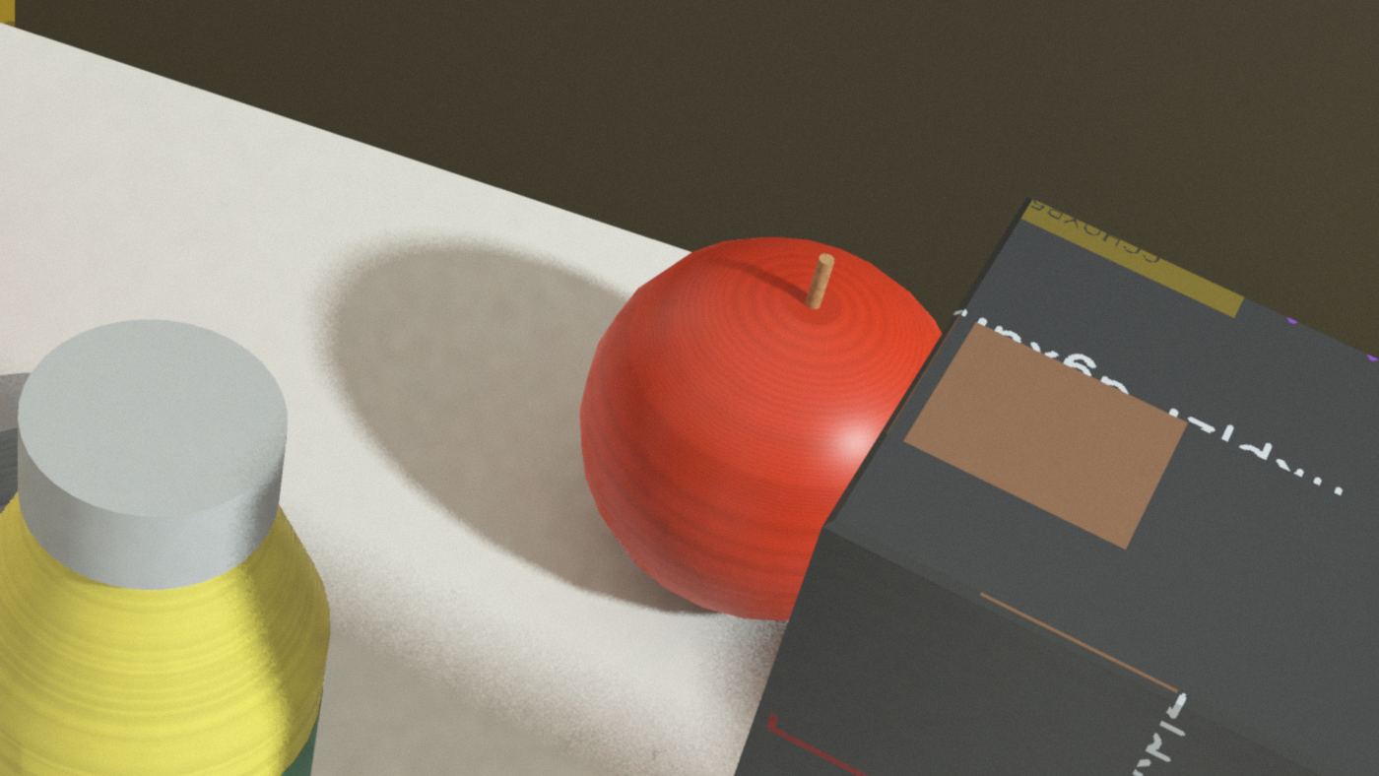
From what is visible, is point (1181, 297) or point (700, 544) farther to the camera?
point (700, 544)

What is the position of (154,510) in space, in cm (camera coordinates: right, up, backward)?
(-5.9, -1.3, -28.2)

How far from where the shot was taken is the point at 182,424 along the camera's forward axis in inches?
11.47

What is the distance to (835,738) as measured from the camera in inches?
10.17

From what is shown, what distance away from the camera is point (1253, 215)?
78.6cm

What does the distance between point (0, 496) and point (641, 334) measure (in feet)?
0.367

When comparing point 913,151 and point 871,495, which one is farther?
point 913,151

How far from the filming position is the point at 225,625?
300 mm

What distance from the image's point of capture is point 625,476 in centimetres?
41.7

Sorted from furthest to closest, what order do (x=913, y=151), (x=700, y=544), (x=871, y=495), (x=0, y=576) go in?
(x=913, y=151) > (x=700, y=544) > (x=0, y=576) > (x=871, y=495)

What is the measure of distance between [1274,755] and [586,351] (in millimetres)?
265

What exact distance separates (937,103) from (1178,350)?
532 mm

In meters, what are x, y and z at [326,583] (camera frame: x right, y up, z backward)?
(-0.061, -0.033, -0.435)

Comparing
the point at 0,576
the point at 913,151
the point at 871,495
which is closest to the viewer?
the point at 871,495

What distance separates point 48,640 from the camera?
29.7cm

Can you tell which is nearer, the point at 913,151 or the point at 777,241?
the point at 777,241

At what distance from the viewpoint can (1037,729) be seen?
244mm

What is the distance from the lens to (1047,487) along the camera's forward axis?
0.813 feet

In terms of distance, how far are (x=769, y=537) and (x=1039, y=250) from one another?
0.146 m

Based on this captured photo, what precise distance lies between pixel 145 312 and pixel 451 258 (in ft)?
0.197

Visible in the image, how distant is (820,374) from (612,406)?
0.117 ft

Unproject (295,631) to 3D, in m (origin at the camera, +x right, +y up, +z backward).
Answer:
(-0.048, -0.030, -0.311)

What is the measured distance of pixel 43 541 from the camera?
0.955 feet
